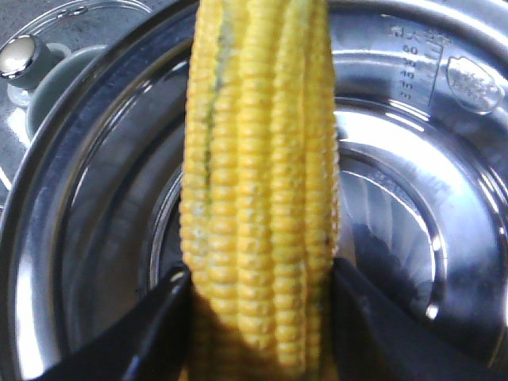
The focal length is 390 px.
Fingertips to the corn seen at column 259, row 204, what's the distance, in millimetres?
40 mm
